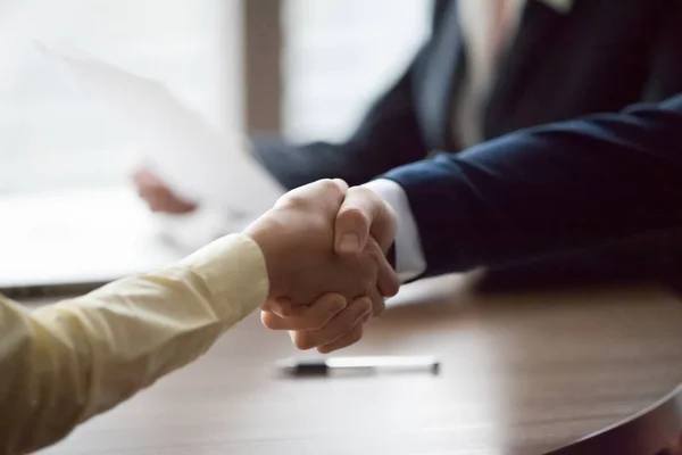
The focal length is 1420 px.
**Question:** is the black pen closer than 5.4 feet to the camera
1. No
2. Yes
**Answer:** 2

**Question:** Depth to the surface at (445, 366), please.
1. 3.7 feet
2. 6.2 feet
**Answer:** 1

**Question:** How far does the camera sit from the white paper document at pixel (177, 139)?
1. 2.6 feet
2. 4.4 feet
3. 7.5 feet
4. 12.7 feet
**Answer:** 2

